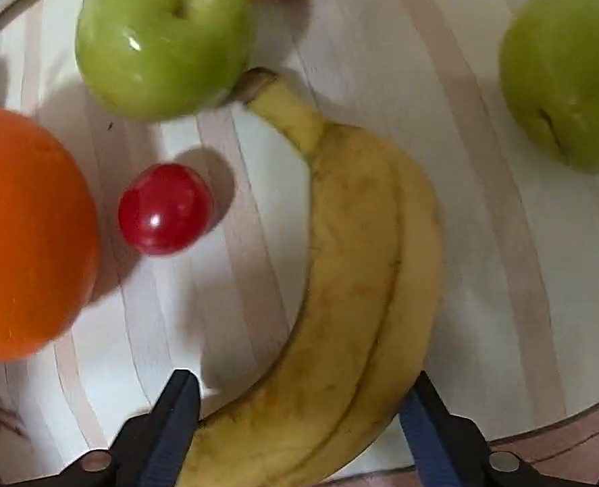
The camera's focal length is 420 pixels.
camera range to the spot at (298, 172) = 11.4 cm
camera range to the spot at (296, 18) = 11.5 cm
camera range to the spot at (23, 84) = 13.5 cm
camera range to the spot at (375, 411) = 8.8 cm
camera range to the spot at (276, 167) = 11.4 cm
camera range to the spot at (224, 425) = 10.2 cm
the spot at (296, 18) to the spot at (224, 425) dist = 11.9 cm
